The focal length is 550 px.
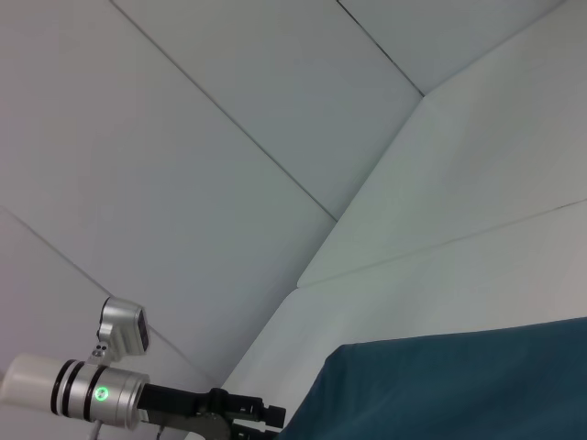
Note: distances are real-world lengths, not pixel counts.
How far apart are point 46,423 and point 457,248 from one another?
2.154 ft

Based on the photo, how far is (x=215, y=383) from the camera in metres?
0.967

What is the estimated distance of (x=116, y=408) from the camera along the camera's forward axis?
52.8 cm

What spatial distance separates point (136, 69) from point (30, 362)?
2.111 feet

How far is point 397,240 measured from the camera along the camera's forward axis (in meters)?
0.784

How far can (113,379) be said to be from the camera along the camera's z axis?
543 millimetres

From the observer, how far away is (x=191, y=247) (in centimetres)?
100.2

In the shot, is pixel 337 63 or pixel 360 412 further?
pixel 337 63

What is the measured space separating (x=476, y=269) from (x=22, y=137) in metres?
0.750

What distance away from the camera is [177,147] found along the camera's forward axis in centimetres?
103.3

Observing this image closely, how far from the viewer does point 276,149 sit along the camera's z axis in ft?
3.679

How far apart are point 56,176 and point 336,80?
0.614 m

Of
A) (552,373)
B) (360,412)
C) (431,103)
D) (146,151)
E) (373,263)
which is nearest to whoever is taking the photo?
(552,373)

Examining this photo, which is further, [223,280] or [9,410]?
[223,280]

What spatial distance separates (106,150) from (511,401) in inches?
31.46

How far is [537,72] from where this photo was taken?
2.790ft

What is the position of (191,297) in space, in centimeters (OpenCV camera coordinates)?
(-19.0, 13.3, 98.3)

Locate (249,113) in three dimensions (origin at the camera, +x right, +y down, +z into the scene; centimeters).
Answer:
(-9.8, -21.9, 111.5)

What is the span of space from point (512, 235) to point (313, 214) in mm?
591

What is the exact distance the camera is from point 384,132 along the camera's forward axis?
4.097 feet

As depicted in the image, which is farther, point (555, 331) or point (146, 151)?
point (146, 151)

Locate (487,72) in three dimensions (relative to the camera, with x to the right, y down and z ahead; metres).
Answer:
(0.354, -0.281, 1.051)

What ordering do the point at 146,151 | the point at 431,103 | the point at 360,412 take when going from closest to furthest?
the point at 360,412, the point at 146,151, the point at 431,103
